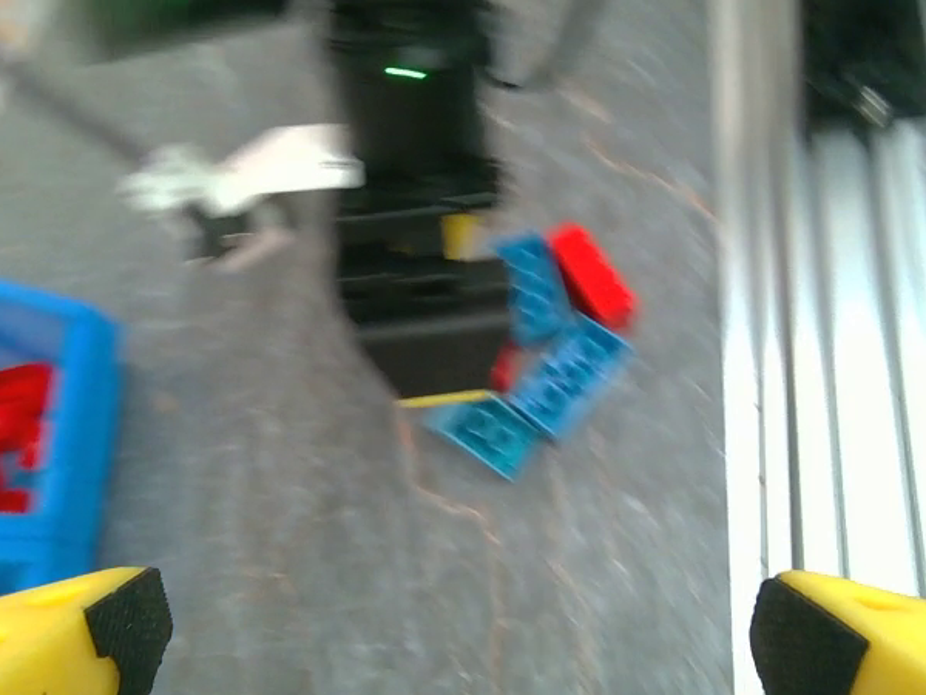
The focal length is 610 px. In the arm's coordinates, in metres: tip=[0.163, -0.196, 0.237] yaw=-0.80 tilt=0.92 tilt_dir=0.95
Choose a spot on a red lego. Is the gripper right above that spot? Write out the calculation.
Red lego: at (602, 294)
Where the gripper would land: (574, 641)
Error right in the image ≈ 0.033 m
Error up in the image ≈ 0.172 m
Image right, in the arm's axes = (cos(yaw), sin(yaw)) = (cos(-0.80), sin(-0.80)) = (0.697, -0.717)
Image up, in the arm's axes = (-sin(yaw), cos(yaw)) = (0.717, 0.697)
Move = error right · image right + error up · image up = 0.033 · (0.697, -0.717) + 0.172 · (0.717, 0.697) = (0.146, 0.096) m
New position = tip + move = (0.163, -0.196) + (0.146, 0.096) = (0.309, -0.100) m
Length of the move = √(0.146² + 0.096²) = 0.175 m
Lined up (within 0.02 m)? 0.175 ≥ 0.02, so no
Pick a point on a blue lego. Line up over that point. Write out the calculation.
Blue lego: at (557, 393)
Where the gripper would land: (574, 641)
Error right in the image ≈ 0.003 m
Error up in the image ≈ 0.122 m
Image right, in the arm's axes = (cos(yaw), sin(yaw)) = (cos(-0.80), sin(-0.80)) = (0.697, -0.717)
Image up, in the arm's axes = (-sin(yaw), cos(yaw)) = (0.717, 0.697)
Move = error right · image right + error up · image up = 0.003 · (0.697, -0.717) + 0.122 · (0.717, 0.697) = (0.090, 0.083) m
New position = tip + move = (0.163, -0.196) + (0.090, 0.083) = (0.253, -0.113) m
Length of the move = √(0.090² + 0.083²) = 0.122 m
Already lined up (within 0.02 m)? 0.122 ≥ 0.02, so no
